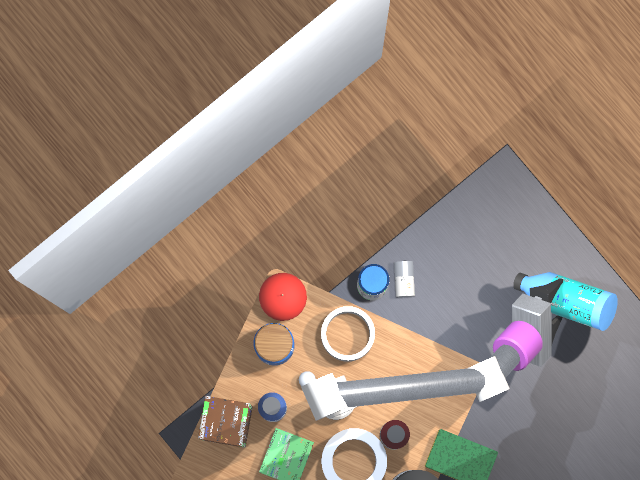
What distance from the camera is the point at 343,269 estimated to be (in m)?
4.751

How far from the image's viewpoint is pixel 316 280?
15.581ft

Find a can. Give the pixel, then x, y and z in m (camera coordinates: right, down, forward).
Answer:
(373,282), at (0.091, 0.072, 4.000)

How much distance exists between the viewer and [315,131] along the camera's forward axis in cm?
477.9

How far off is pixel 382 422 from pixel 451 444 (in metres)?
0.129

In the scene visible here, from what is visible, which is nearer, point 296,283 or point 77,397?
point 296,283

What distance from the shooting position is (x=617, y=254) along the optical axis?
15.600 feet

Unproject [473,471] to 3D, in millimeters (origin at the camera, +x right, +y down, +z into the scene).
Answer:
(264, 399, 4065)

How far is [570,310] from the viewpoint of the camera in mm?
3918

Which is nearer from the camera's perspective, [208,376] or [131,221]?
[131,221]

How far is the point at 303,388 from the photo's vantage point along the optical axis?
11.936 feet

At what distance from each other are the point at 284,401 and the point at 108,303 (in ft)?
2.727

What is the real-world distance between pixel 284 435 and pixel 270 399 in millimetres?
128

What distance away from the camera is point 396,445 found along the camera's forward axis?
4.017 metres

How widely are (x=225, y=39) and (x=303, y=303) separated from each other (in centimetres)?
90.4

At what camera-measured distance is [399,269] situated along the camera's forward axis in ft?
13.470

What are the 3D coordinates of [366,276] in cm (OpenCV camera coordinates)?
(7.9, 6.2, 400.1)

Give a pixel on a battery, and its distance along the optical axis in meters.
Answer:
[404, 279], 4.102 meters

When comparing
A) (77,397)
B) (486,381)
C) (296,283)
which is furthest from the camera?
(77,397)
